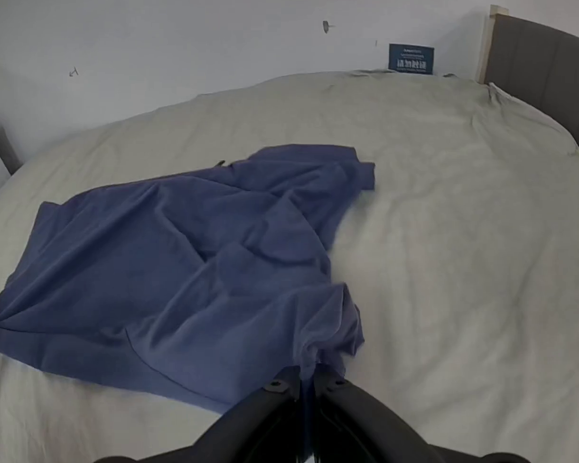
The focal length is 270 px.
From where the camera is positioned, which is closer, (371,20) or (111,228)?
(111,228)

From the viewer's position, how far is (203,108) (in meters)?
0.704

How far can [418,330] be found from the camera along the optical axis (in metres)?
0.212

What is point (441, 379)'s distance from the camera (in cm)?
17.9

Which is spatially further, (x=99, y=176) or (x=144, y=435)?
(x=99, y=176)

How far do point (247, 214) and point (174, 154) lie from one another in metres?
0.296

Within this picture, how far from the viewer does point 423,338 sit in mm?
207

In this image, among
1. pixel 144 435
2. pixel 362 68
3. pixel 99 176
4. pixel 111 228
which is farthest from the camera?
pixel 362 68

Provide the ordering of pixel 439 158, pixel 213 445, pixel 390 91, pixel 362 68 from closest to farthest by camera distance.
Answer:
pixel 213 445 < pixel 439 158 < pixel 390 91 < pixel 362 68

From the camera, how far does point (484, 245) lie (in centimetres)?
26.1

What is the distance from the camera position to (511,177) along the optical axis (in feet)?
1.097

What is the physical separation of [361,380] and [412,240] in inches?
6.45

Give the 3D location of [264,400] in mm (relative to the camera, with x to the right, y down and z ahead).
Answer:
(-9, 54, 76)

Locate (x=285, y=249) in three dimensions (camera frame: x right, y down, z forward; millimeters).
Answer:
(-4, 18, 272)

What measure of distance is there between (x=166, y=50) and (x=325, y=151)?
80.7 centimetres

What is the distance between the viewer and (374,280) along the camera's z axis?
25.4 cm

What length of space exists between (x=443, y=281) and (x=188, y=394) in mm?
265

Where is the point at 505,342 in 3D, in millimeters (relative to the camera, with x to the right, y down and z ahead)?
(204, 102, 185)

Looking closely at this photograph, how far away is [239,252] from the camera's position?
27.5 centimetres

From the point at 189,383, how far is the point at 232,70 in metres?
0.949

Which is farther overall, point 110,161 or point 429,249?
point 110,161

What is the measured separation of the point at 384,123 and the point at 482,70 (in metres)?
0.685

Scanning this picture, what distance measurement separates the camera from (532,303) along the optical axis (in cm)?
20.1
